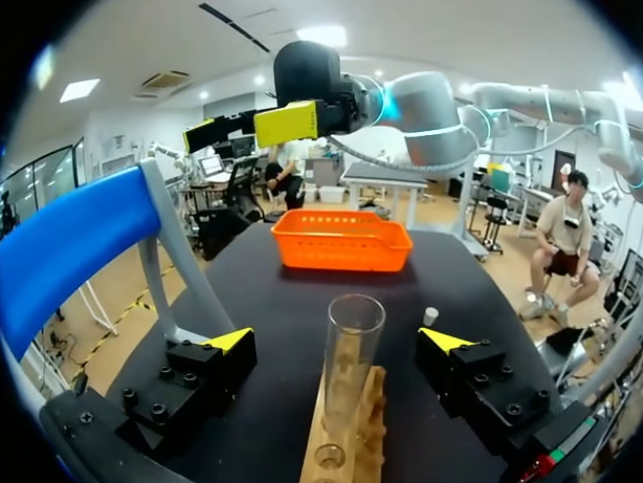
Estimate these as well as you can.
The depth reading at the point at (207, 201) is 1.83 meters.
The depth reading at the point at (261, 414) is 0.19 meters.
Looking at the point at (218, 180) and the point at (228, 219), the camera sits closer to the point at (228, 219).
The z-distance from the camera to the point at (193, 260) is 0.20 meters.
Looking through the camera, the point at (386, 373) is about 0.25 meters away.
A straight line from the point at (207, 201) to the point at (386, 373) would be 2.02 meters long.
